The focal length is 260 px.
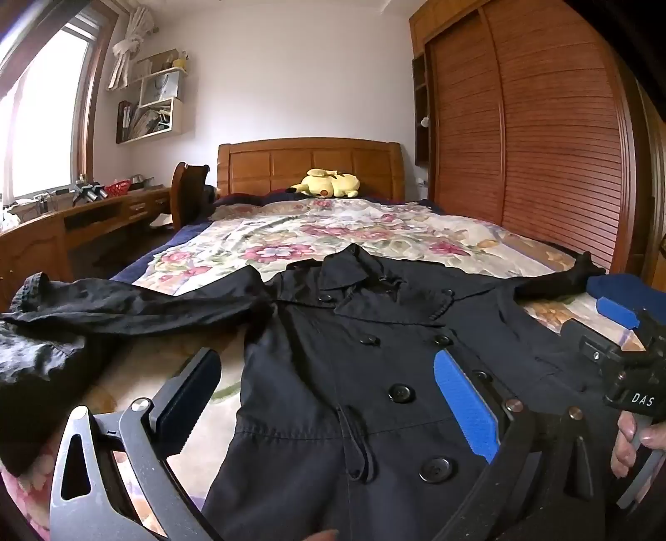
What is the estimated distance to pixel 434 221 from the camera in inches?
43.01

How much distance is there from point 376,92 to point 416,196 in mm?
967

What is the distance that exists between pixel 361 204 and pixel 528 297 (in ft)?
4.16

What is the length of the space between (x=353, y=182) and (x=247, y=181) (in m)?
0.77

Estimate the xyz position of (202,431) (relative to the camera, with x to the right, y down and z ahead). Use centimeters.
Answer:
(-11.4, 13.9, 18.6)

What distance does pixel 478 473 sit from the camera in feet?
0.40

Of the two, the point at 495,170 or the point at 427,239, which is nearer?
the point at 427,239

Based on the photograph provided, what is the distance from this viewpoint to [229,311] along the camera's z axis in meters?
0.31

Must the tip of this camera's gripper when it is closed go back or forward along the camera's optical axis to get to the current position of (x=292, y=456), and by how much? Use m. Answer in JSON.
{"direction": "forward", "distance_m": 0.030}

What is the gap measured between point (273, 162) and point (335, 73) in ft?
3.07

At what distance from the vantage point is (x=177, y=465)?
5.56 inches

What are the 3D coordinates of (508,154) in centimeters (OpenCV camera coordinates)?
(85.9, -59.8, 88.3)

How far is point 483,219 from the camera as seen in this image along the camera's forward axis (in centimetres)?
116.2

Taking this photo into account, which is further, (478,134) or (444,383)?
(478,134)

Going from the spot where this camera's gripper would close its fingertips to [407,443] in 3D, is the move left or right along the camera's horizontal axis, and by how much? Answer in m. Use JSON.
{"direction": "right", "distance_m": 0.064}

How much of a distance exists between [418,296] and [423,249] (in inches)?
14.11

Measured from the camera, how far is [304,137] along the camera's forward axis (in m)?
1.72

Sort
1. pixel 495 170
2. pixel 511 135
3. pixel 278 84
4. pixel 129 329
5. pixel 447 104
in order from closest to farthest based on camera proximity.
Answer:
1. pixel 129 329
2. pixel 511 135
3. pixel 495 170
4. pixel 447 104
5. pixel 278 84

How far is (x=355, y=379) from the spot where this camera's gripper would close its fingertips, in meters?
0.14

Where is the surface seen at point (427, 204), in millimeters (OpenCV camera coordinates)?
(695, -527, 1628)

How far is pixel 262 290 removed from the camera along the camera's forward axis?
0.40 meters

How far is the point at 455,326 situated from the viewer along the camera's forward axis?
349 mm

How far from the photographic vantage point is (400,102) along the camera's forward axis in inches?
67.83

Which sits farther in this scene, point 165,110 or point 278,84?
point 278,84

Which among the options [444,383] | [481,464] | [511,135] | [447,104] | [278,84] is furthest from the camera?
[278,84]

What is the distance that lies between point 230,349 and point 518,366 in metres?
0.37

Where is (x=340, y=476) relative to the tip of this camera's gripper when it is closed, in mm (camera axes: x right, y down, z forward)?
(10, 105, 14)
